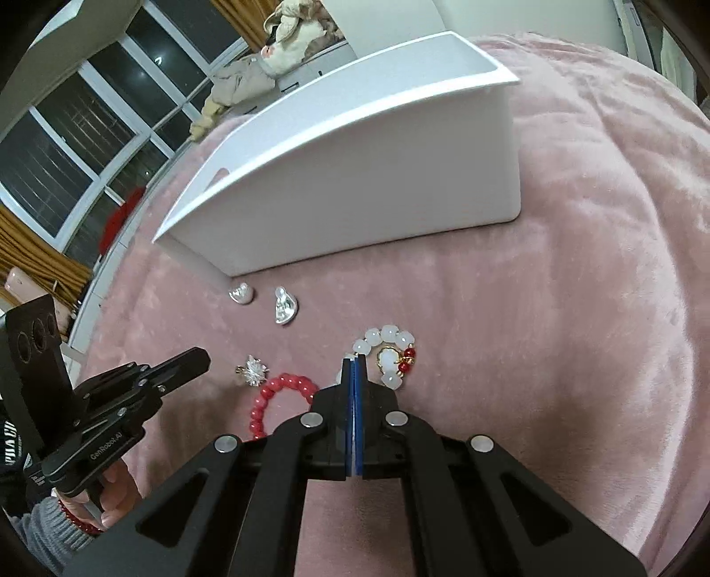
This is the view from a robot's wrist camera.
Is the box located at x=392, y=174 less than 70 millimetres away from where the picture was taken? Yes or no? Answer: no
What depth does the camera see the small silver-and-gold brooch located at x=253, y=369 at in mm? Answer: 195 millimetres
how much further is the spot at pixel x=203, y=367 than the spot at pixel x=503, y=173 from the cam
[mm] Answer: 43 millimetres
Is the camera more than 120 millimetres away from the spot at pixel x=254, y=374? Yes or no? Answer: yes
How far back from the lens is the spot at pixel x=427, y=318 in mm? Answer: 148 millimetres
What distance is the spot at pixel x=401, y=292 from the camera at in mm? Answer: 165 millimetres
Which has the larger distance to the camera, the spot at pixel x=505, y=427 or the spot at pixel x=264, y=117? Answer: the spot at pixel x=264, y=117
What distance is there between the small silver-and-gold brooch located at x=253, y=369 and the box located at x=392, y=174 in mm? Answer: 167 millimetres
